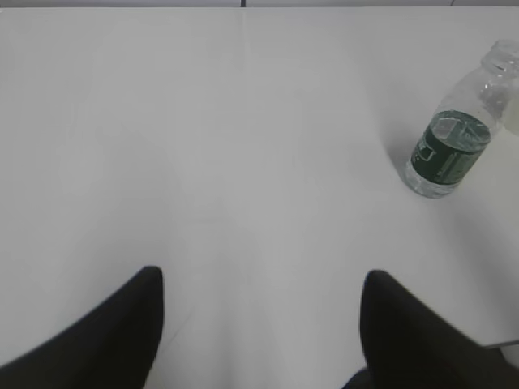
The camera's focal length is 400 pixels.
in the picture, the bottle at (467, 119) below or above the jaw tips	above
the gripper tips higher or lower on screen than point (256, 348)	higher
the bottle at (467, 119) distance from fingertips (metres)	0.320
